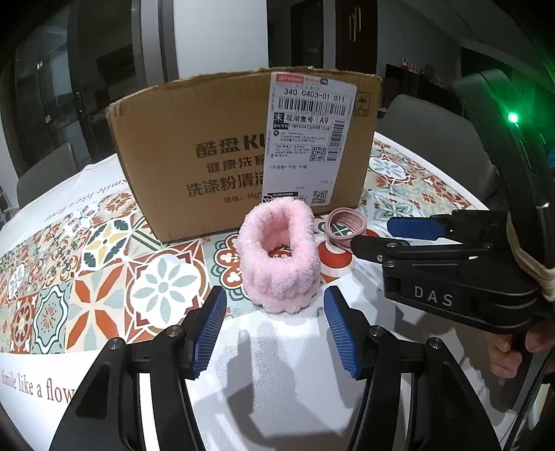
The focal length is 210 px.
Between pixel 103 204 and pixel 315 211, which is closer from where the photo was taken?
pixel 315 211

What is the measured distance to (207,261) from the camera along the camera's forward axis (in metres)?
0.190

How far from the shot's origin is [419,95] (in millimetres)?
2139

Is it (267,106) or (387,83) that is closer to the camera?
(267,106)

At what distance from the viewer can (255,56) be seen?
3.296ft

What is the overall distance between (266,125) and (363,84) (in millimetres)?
92

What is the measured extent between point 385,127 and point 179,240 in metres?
0.595

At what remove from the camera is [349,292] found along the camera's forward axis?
16.3cm

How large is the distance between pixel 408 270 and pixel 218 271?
0.150 m

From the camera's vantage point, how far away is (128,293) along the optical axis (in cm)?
16.3

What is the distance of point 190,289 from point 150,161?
0.366 feet

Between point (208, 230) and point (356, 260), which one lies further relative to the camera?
point (208, 230)

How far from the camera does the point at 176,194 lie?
16.9cm

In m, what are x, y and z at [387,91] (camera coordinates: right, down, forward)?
(1.435, -1.841, 1.963)

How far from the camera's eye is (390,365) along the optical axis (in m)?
0.055

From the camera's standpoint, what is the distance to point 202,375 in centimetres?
11.8

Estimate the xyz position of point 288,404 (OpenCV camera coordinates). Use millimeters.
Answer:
(9, 108, 105)
